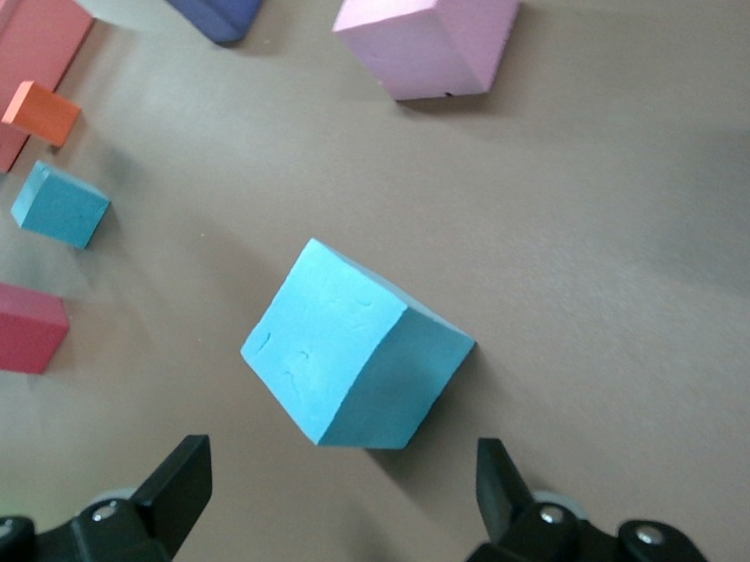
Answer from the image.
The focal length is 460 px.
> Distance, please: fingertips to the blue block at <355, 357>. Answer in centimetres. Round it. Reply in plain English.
The blue block at <355, 357> sits 3cm from the gripper's fingertips.
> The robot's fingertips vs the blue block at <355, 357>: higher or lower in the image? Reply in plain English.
The robot's fingertips are lower in the image.
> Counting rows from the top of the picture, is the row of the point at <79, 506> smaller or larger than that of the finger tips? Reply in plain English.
The row number is larger for the point at <79, 506>.
